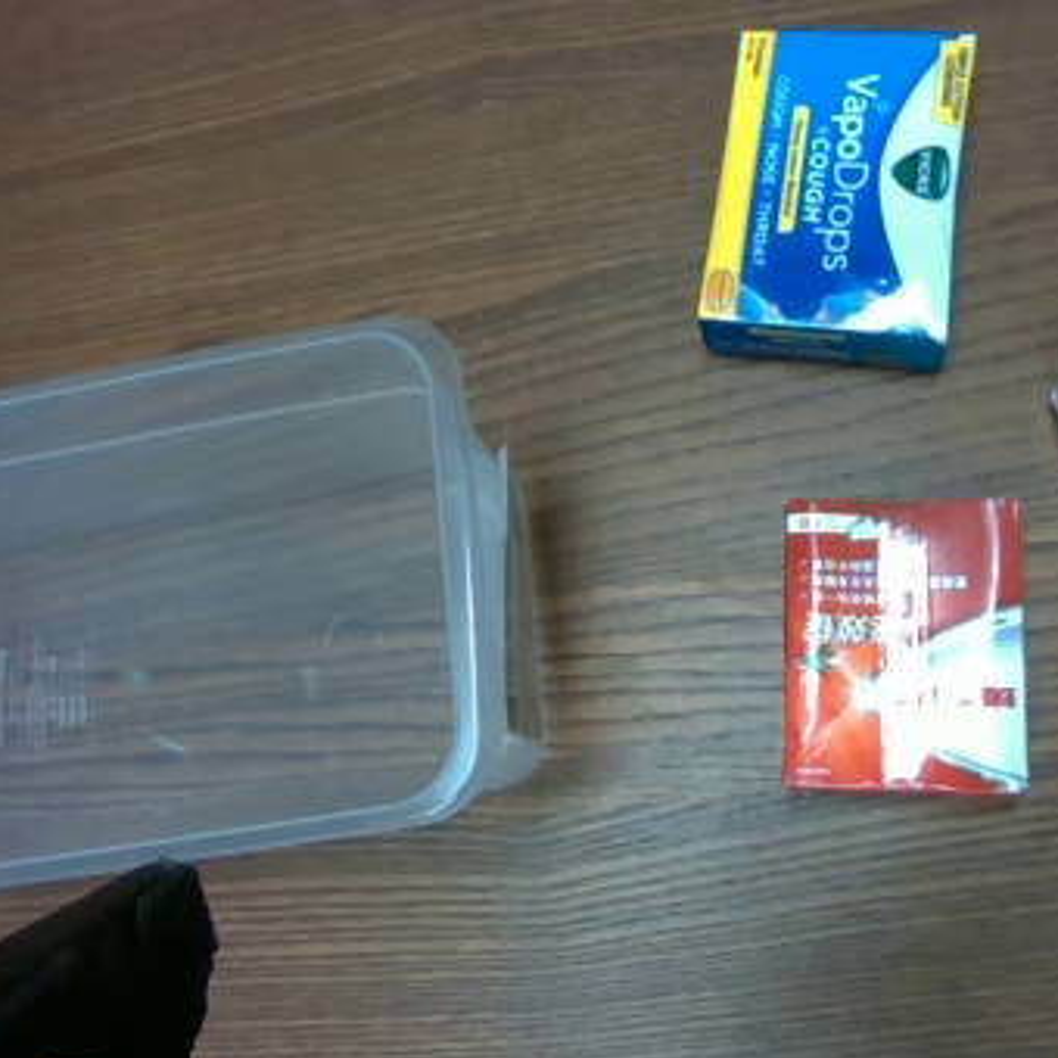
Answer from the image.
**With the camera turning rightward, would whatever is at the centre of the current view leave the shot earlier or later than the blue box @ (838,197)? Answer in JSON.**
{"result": "earlier"}

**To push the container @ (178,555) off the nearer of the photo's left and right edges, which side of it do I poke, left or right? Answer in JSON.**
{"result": "right"}

